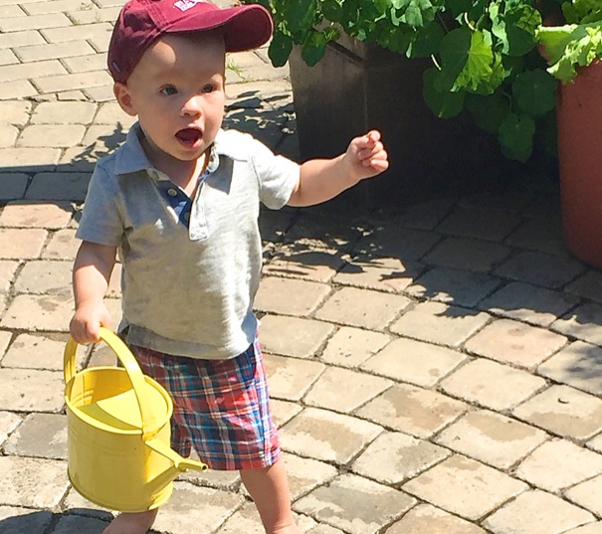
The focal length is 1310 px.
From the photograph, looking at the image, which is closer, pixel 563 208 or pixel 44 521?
pixel 44 521

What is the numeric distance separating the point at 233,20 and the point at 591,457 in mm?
1607

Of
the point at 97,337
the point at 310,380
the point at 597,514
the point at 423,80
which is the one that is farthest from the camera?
the point at 423,80

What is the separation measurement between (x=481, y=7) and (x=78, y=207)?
178 cm

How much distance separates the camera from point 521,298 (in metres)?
4.43

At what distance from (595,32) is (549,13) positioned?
56cm

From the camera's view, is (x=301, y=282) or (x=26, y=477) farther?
(x=301, y=282)

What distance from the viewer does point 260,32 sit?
9.63ft

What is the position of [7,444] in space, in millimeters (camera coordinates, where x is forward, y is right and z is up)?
(3754, -842, -508)

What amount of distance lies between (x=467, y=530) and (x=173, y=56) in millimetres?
1421

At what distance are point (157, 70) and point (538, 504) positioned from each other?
1.52m

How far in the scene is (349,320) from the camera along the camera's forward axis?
4.36 m

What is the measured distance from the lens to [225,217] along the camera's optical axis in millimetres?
2966

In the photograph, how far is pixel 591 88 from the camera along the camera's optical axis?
4.35 metres

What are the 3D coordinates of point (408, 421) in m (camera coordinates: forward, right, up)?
(3.80, 0.31, -0.45)

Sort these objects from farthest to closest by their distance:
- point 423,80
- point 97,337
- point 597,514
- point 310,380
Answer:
point 423,80
point 310,380
point 597,514
point 97,337

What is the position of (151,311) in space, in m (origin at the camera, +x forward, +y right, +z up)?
(3.02, -0.34, -0.10)

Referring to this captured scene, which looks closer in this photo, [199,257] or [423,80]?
[199,257]

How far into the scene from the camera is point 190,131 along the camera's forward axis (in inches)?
112

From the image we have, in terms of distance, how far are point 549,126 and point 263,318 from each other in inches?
55.3

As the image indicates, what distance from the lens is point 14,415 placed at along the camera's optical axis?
3897 mm

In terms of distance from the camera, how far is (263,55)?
22.1 feet

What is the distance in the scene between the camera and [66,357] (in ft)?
9.63
